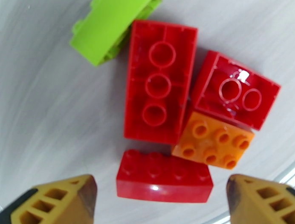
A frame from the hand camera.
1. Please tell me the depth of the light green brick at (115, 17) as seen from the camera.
About 70 mm
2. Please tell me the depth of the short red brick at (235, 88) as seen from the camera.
About 87 mm
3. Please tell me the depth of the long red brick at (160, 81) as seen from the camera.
About 92 mm
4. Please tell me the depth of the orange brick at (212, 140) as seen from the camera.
About 100 mm
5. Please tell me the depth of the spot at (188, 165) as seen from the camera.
About 116 mm
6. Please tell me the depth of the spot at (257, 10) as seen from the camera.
About 85 mm
